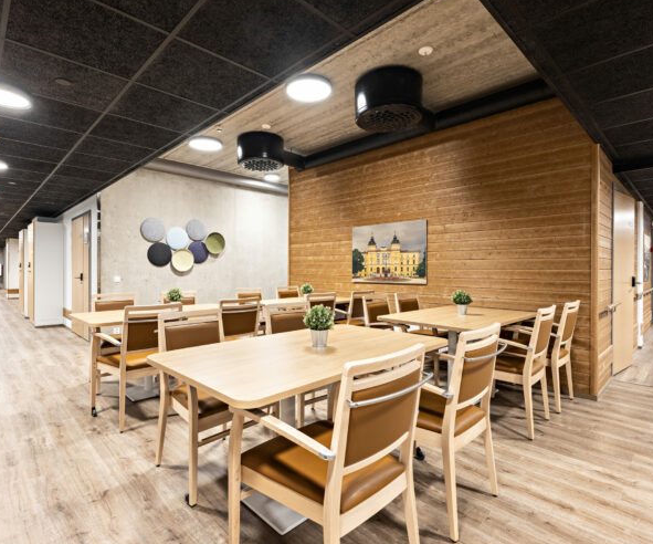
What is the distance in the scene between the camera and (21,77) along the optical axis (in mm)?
2631

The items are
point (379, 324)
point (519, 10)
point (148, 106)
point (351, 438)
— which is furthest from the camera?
point (379, 324)

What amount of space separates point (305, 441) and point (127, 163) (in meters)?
4.76

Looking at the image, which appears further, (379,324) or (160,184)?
(160,184)

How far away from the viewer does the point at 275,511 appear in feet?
6.38

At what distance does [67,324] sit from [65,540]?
26.0ft

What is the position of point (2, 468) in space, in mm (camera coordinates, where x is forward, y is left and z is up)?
(2364, 2108, -1277)

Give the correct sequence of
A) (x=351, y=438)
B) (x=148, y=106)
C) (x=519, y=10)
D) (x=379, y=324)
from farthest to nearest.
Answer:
1. (x=379, y=324)
2. (x=148, y=106)
3. (x=519, y=10)
4. (x=351, y=438)

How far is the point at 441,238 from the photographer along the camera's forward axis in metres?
5.04

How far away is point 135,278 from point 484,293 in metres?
5.87

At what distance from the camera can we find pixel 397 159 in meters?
5.52

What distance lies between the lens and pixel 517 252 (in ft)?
14.3

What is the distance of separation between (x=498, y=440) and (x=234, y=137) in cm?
525

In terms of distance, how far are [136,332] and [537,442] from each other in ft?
10.6

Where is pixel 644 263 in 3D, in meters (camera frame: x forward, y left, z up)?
(7.94, -6.53, 0.17)

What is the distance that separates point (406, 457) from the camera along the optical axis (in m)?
1.54

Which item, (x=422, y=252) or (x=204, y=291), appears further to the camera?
(x=204, y=291)

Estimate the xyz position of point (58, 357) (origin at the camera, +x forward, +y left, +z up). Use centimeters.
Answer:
(538, 396, -126)

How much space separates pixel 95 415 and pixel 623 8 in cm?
455

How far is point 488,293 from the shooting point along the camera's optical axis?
4.58 metres

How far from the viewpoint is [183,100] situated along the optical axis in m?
3.04

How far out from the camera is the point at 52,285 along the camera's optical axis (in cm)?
855
